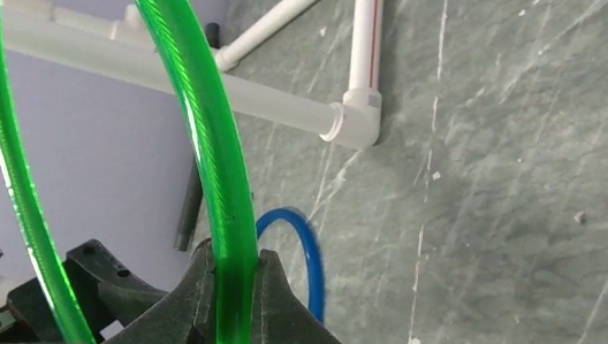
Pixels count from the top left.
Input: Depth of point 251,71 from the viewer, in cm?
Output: About 72.3 cm.
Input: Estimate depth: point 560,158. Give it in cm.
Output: About 30.4 cm.
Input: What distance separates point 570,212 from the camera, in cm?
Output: About 29.1 cm.
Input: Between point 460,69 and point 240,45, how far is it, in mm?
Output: About 409 mm.
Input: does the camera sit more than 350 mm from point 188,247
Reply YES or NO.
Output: YES.
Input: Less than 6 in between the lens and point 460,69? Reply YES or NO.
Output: NO.
